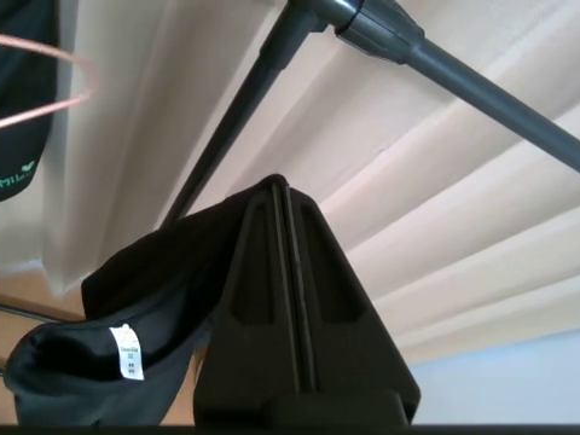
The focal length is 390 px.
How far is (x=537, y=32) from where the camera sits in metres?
0.460

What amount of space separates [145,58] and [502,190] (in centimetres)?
59.2

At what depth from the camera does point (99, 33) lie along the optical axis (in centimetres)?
46.8

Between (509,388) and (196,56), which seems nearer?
(196,56)

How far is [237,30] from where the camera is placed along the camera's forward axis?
47.3 cm

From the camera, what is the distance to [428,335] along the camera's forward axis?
117.0 centimetres

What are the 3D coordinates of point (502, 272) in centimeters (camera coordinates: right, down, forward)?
(43.7, 11.4, 85.5)

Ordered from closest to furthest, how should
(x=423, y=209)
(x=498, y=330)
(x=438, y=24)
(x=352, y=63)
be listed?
(x=438, y=24), (x=352, y=63), (x=423, y=209), (x=498, y=330)

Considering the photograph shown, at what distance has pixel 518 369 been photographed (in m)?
1.086

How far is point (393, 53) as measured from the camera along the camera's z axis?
0.260 meters

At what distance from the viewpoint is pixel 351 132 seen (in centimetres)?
60.6

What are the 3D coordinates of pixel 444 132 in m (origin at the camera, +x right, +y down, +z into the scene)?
(0.221, -0.123, 0.590)

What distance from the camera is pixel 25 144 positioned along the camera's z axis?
1.901ft

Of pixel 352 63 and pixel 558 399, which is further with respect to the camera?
pixel 558 399

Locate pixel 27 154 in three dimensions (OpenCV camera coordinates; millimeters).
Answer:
(-423, -103, 598)

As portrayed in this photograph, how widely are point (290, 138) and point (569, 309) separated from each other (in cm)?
76.0

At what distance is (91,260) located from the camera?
1.093 m

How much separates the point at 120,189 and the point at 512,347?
1092 millimetres

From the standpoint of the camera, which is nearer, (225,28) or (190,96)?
(225,28)

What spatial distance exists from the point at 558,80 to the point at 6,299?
4.397 feet

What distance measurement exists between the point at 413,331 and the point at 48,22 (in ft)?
3.660

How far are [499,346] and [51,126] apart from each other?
1.220 meters

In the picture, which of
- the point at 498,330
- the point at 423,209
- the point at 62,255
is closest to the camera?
the point at 423,209
